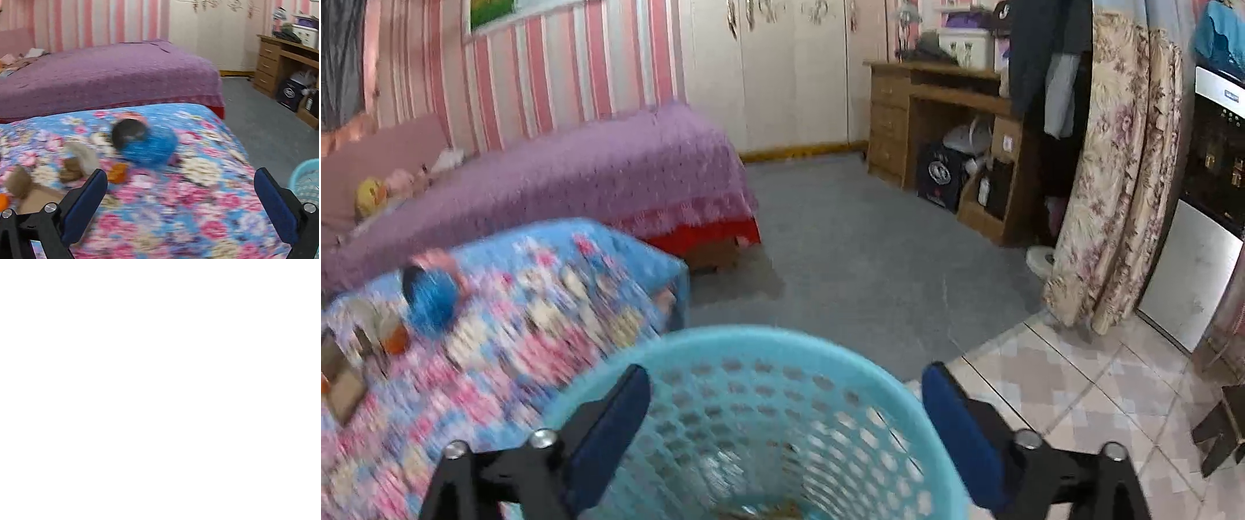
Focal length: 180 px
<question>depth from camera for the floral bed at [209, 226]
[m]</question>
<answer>Around 0.21 m.</answer>
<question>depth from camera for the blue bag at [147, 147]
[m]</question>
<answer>Around 0.29 m.</answer>
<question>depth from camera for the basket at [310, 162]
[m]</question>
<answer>Around 0.27 m.</answer>
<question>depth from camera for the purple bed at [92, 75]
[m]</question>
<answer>Around 0.94 m.</answer>
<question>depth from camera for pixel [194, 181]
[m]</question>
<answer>Around 0.28 m.</answer>
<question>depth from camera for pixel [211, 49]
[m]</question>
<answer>Around 2.28 m.</answer>
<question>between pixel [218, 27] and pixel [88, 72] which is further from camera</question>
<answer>Pixel [218, 27].</answer>
